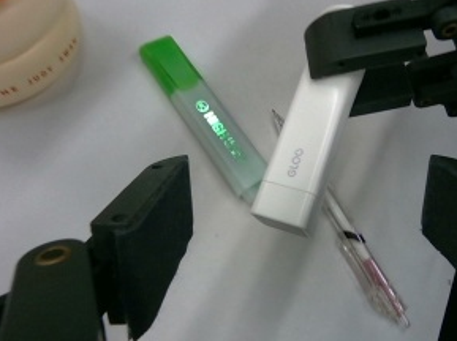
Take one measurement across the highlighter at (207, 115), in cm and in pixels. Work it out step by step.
Actual size ≈ 2.3 cm
Edge pixels: (190, 128), (221, 106)
Size in the image = sqrt((221 - 190)^2 + (128 - 106)^2) = 38 px
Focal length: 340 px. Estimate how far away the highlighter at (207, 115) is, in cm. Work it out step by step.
Depth = focal length * actual size / size in the image = 340 * 2.3 / 38 = 20.6 cm
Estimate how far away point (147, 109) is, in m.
0.213
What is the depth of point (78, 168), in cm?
18.9
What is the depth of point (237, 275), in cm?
18.8
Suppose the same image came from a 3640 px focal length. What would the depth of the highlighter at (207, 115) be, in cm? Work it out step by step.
Depth = focal length * actual size / size in the image = 3640 * 2.3 / 38 = 220.3 cm
